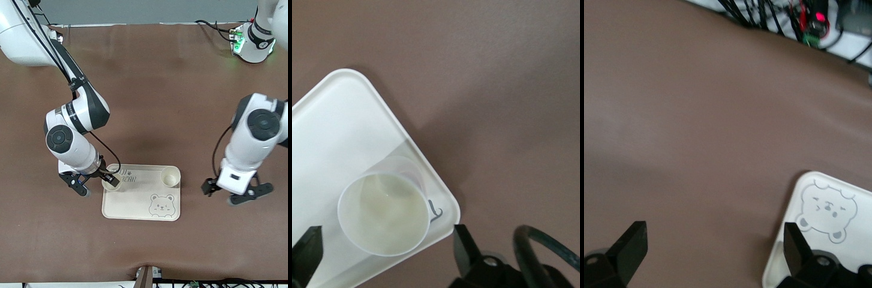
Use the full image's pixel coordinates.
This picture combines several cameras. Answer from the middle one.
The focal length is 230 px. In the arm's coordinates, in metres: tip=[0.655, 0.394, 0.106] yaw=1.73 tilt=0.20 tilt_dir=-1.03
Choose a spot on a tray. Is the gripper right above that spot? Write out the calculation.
Tray: pixel (329, 138)
Spot straight below the gripper: (408, 184)
Offset right in the picture ≈ -0.090 m
Offset up in the picture ≈ 0.049 m
Picture right, in the arm's axes = (cos(yaw), sin(yaw)) = (cos(1.73), sin(1.73)) = (-0.159, 0.987)
Picture up, in the arm's axes = (-sin(yaw), cos(yaw)) = (-0.987, -0.159)
Move = offset right × picture right + offset up × picture up = -0.090 × (-0.159, 0.987) + 0.049 × (-0.987, -0.159) = (-0.034, -0.097) m
Target = tip + move = (0.655, 0.394) + (-0.034, -0.097) = (0.621, 0.297) m
Length of the move = √((-0.034)² + (-0.097)²) = 0.103 m
Lined up (within 0.02 m)? 0.103 ≥ 0.02, so no
